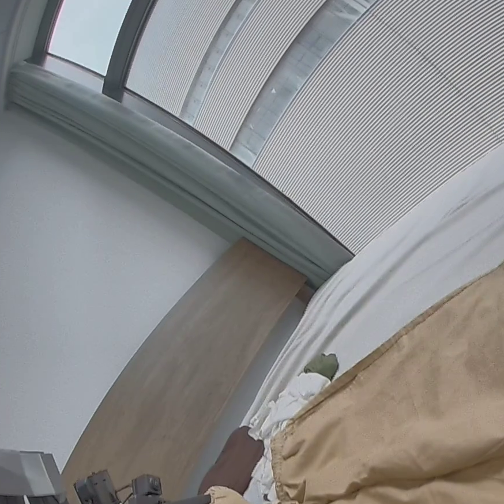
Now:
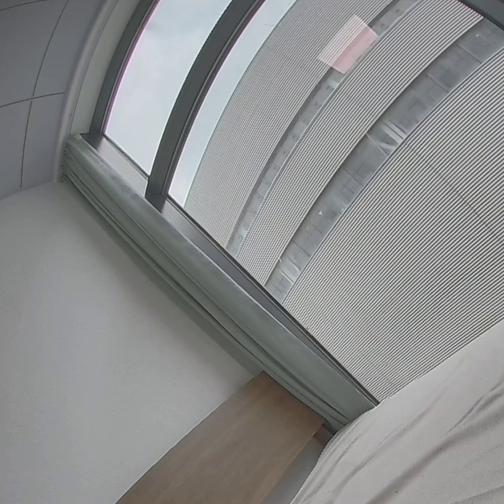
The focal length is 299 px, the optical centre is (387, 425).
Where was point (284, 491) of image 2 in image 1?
[275, 343]
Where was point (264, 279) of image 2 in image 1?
[228, 145]
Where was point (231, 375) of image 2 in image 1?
[212, 244]
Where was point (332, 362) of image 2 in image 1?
[309, 220]
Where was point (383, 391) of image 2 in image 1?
[358, 244]
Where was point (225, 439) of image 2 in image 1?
[215, 300]
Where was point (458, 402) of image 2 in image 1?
[431, 220]
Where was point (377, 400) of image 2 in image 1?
[353, 253]
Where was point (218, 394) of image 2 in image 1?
[202, 262]
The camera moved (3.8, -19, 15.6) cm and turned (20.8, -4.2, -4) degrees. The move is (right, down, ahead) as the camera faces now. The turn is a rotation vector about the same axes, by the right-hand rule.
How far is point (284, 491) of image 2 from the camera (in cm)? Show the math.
In image 1: (275, 343)
Lens distortion: too large to triangulate
Estimated depth ≈ 122.3 cm
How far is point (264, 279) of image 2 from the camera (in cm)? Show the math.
In image 1: (228, 145)
Lens distortion: too large to triangulate
Estimated depth ≈ 120.7 cm
